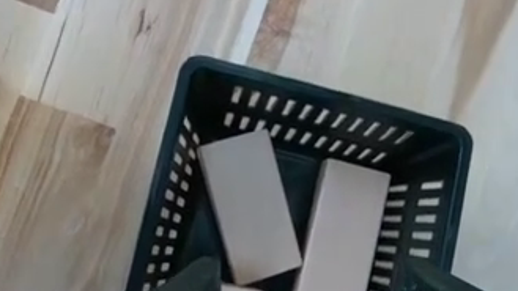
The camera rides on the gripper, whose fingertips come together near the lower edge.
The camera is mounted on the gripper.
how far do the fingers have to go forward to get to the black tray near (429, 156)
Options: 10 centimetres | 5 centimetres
10 centimetres
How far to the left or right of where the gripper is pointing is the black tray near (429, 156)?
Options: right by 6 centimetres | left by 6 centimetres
right by 6 centimetres
